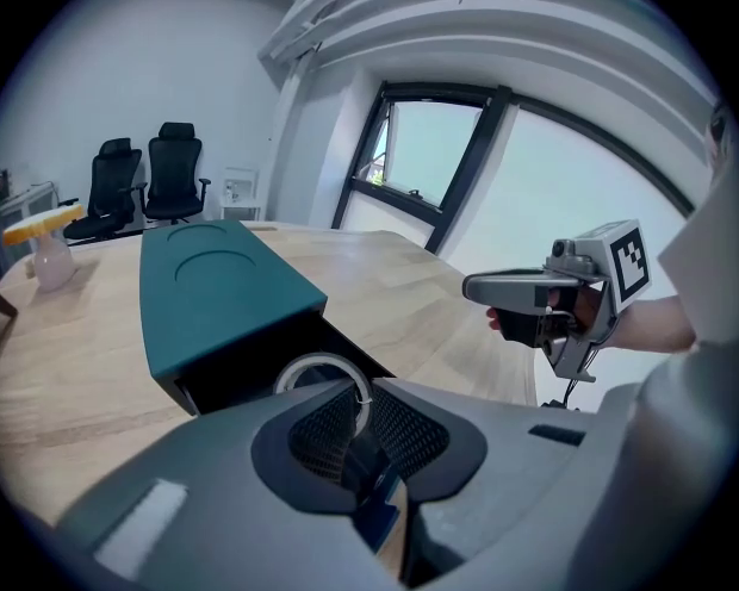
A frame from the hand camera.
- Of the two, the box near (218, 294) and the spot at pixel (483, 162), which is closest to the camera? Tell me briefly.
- The box near (218, 294), it seems.
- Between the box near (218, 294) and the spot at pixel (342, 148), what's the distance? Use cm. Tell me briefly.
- Around 156.4 cm.
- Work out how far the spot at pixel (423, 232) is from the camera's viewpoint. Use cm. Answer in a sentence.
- It's about 115.8 cm away.
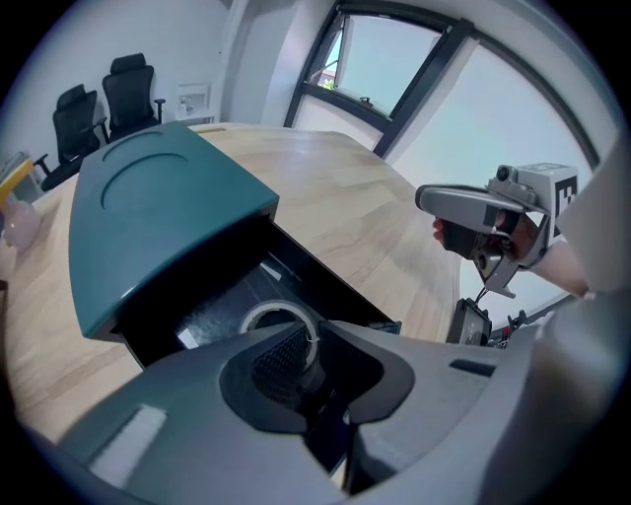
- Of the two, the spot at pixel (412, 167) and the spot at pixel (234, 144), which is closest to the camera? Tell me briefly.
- The spot at pixel (234, 144), it seems.
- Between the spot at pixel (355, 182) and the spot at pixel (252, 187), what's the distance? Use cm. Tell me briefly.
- Around 30.0 cm.
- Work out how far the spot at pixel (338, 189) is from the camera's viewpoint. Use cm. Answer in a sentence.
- It's about 28.8 cm away.
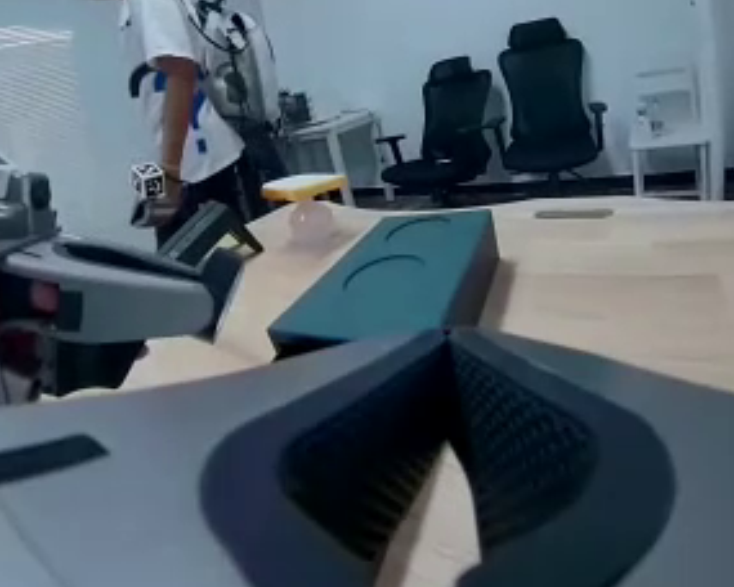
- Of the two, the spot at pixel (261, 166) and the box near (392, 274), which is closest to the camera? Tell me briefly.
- The box near (392, 274), it seems.
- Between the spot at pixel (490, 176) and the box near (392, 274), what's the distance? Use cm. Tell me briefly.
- Around 239.4 cm.
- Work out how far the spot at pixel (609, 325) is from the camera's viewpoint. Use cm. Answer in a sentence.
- It's about 31.9 cm away.
